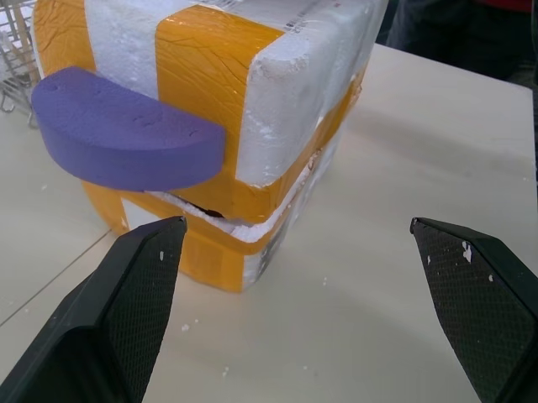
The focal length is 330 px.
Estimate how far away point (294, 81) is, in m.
0.135
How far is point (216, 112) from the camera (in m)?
0.142
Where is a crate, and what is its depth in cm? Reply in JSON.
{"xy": [211, 259], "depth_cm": 24.9}
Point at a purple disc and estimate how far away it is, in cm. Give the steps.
Position in the image: (118, 133)
Edges: (32, 103), (210, 177)
Apparent span = √((210 - 32)² + (177 - 103)²) = 193 px
Real span ≈ 7.7 cm
Distance = focal length · real span / apparent span = 330 · 7.7 / 193 = 13.2 cm
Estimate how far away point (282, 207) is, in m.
0.222
